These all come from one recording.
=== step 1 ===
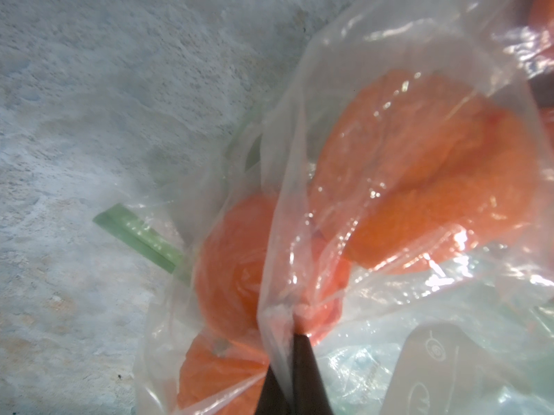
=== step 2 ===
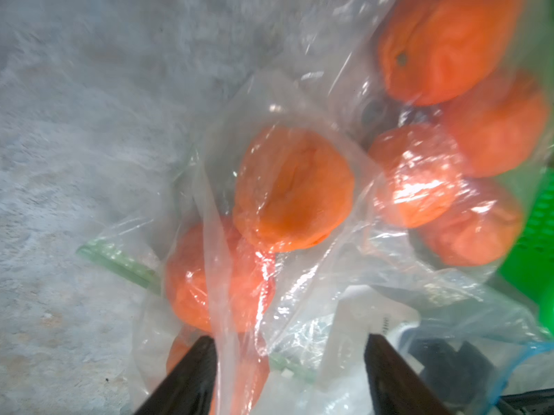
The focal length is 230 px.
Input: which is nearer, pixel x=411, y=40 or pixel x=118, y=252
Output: That would be pixel x=411, y=40.
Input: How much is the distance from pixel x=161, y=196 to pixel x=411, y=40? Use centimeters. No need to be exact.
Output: approx 19 cm
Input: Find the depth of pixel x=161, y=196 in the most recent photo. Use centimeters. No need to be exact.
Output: Around 17 cm.
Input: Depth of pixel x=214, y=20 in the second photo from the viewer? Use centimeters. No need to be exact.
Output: That's 15 cm.
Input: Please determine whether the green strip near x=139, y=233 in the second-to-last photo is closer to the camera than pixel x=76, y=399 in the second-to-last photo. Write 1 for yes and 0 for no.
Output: 1
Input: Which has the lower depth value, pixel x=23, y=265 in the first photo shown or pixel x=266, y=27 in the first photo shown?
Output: It's pixel x=266, y=27 in the first photo shown.
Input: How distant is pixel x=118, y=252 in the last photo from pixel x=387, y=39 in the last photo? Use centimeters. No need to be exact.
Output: Around 23 cm, point to point.
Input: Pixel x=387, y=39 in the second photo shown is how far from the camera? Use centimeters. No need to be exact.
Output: 14 cm, roughly.
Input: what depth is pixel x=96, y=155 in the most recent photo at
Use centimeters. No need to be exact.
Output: It's roughly 16 cm from the lens.
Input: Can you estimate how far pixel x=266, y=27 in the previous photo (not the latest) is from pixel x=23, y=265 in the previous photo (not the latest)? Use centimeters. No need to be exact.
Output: I'd say 18 cm.
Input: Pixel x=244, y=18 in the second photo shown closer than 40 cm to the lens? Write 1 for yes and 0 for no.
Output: 1
